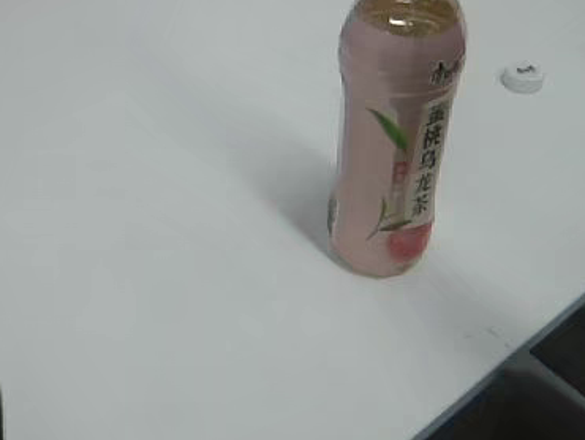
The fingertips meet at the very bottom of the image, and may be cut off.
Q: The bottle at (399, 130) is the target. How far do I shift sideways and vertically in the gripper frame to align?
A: It's 8.3 cm right and 3.3 cm down.
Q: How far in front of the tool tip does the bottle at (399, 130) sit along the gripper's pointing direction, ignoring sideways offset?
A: 28.2 cm more.
